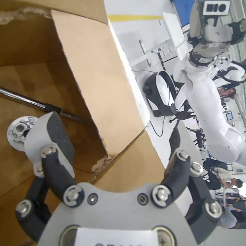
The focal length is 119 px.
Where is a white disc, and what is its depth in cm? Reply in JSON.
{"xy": [17, 130], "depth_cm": 19.9}
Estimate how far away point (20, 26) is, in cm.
14.4
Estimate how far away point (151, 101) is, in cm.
187.1
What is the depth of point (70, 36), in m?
0.16
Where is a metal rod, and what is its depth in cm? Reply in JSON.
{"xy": [13, 96], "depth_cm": 21.9}
